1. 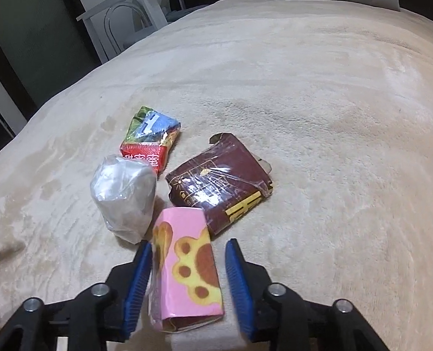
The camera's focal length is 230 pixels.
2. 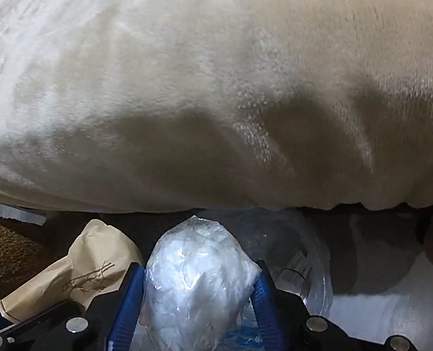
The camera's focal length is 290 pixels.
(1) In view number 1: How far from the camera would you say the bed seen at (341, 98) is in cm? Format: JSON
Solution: {"result_cm": 18}
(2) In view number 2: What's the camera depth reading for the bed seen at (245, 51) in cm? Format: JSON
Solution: {"result_cm": 9}
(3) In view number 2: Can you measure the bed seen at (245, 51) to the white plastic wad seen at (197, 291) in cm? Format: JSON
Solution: {"result_cm": 8}
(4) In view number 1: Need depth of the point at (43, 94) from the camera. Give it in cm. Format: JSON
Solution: {"result_cm": 102}
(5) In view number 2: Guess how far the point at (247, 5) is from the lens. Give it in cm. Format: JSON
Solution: {"result_cm": 9}
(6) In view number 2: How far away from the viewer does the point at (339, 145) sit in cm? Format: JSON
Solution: {"result_cm": 11}
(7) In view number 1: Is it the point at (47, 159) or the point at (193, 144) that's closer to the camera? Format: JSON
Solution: {"result": "point at (193, 144)"}
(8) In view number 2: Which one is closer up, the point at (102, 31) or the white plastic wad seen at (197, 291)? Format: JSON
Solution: {"result": "white plastic wad seen at (197, 291)"}
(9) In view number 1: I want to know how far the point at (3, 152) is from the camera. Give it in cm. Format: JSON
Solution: {"result_cm": 35}
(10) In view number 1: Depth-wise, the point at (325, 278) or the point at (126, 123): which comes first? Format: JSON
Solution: {"result": "point at (325, 278)"}
